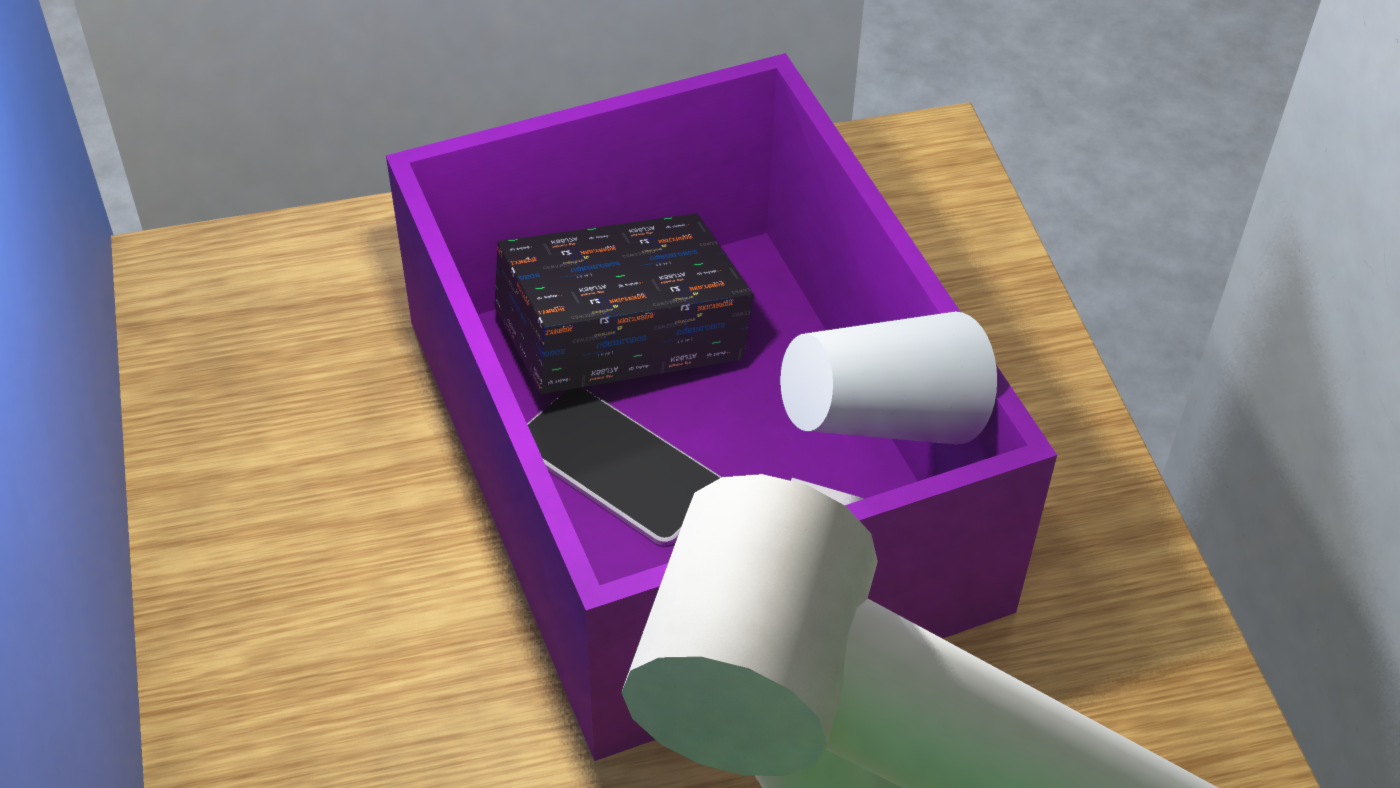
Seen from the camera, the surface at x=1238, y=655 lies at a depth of 1.22 m.
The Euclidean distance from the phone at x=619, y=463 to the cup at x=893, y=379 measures 0.27 m.
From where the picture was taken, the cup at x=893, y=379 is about 1.11 m away.
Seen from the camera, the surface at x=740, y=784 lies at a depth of 1.16 m.
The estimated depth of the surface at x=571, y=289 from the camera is 1.31 m.
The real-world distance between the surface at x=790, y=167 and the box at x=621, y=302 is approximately 0.18 m.
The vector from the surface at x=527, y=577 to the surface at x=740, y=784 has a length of 0.19 m.
